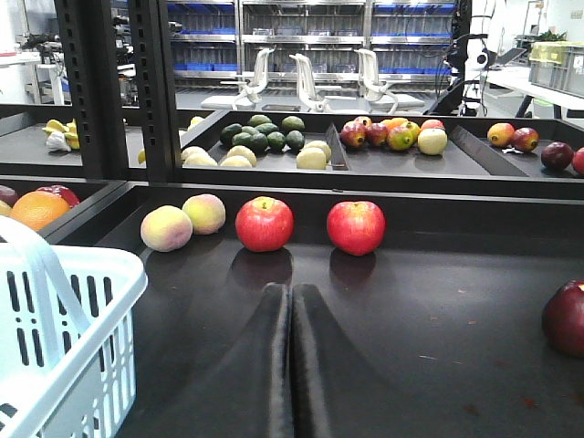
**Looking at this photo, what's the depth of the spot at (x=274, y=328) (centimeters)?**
9.2

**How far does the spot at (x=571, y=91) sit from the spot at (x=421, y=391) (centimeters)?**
215.6

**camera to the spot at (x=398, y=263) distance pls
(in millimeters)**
736

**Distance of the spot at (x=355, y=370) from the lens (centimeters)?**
7.8

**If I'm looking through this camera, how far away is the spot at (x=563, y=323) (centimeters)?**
50.7

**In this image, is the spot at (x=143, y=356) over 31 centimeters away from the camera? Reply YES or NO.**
YES

